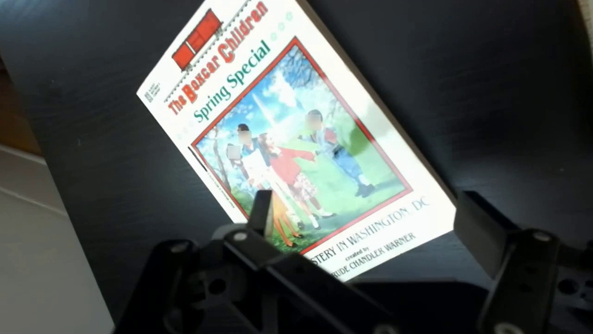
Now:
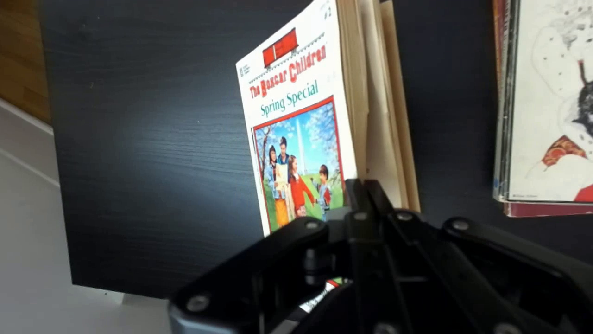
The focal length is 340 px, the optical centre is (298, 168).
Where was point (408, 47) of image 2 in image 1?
out of view
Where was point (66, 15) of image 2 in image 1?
[35, 75]
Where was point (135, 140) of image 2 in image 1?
[135, 190]
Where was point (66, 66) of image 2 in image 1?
[51, 129]
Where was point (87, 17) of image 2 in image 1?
[53, 71]
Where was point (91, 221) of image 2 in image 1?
[122, 283]
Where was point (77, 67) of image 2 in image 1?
[61, 126]
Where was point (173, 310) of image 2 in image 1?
on the gripper
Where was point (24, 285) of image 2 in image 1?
out of view
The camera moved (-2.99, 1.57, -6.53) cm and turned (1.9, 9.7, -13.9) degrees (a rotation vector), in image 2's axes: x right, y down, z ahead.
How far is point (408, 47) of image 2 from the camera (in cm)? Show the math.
Match in image 1: out of view, so can't triangulate
Estimated depth ≈ 25.0 cm
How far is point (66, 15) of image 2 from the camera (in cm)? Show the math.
Match in image 1: (35, 75)
Lens distortion: small
Corrected for the turn = (35, 75) rotated by (-1.9, -9.7, 13.9) degrees = (-31, -3)
Disparity in x = -31 - 66 = -97 px
Pixels from centre = -31 - 298 = -329 px
Depth = (focal length × move right - pixels from centre × move ahead) / disparity = (340 × (-2.99) - (-329) × (-6.53)) / (-97) = (-1016.6 - 2148.37) / (-97) = -3164.97 / (-97) = 32.6 cm
